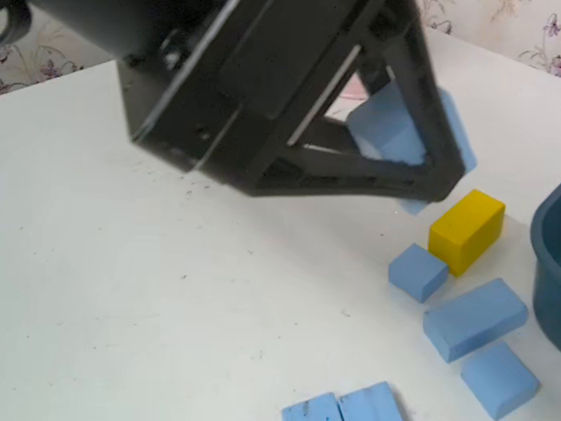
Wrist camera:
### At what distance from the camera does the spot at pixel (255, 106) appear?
About 4.6 inches.

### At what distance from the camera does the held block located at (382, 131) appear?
About 6.0 inches.

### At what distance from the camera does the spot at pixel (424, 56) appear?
About 5.2 inches.

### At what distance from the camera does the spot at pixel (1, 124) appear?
About 23.0 inches.

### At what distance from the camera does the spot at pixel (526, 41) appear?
About 24.7 inches.

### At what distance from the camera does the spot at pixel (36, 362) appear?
About 14.2 inches.

